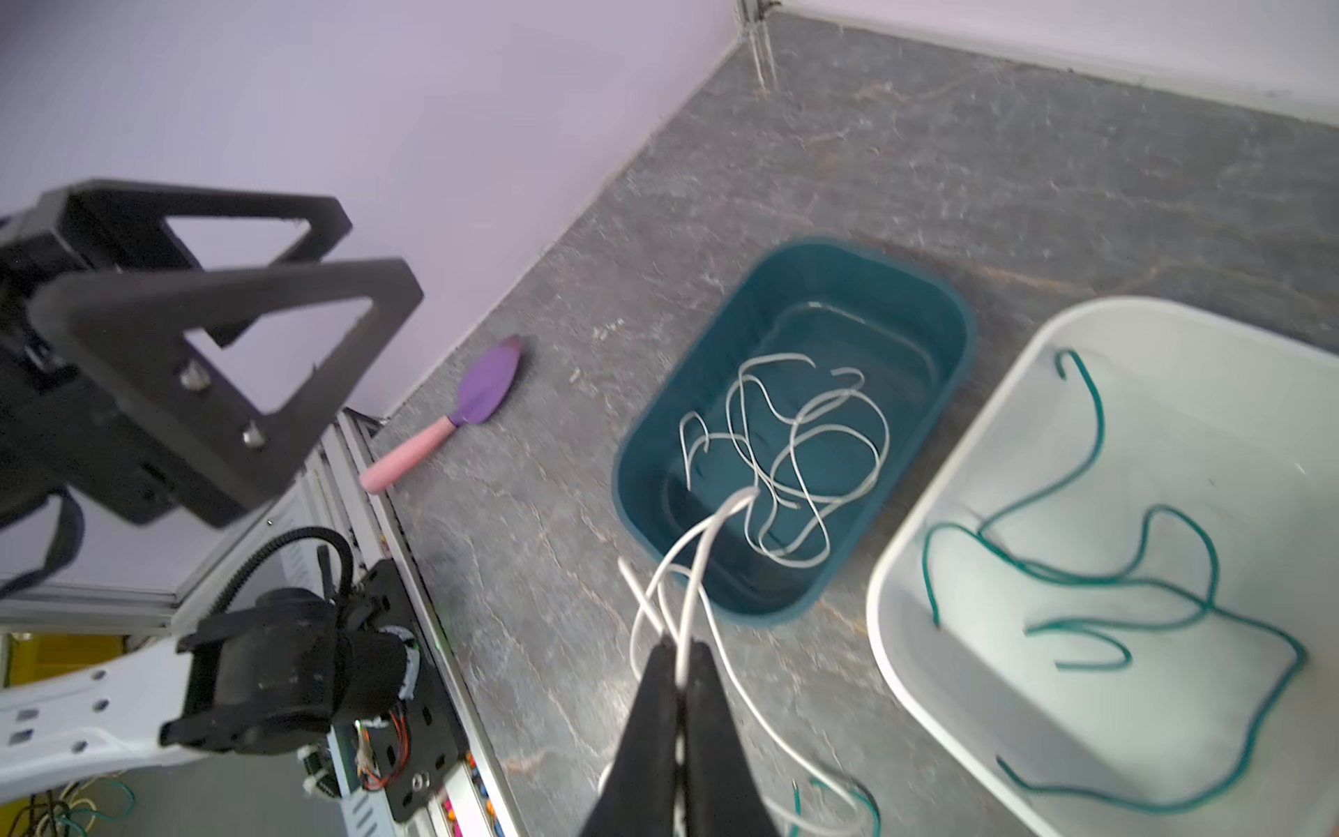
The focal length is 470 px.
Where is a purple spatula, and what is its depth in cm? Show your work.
Location: (485, 385)
Opposite edges: (377, 492), (521, 350)
Apparent size = √((521 − 377)² + (492 − 350)²) = 202 px
Real size ≈ 19.9 cm
Distance = focal length × real size ÷ apparent size = 470 × 19.9 ÷ 202 = 46.3 cm
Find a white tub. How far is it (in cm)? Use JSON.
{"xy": [1220, 396], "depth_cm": 25.7}
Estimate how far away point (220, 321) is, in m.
0.128
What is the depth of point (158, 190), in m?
0.183
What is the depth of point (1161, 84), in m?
0.372
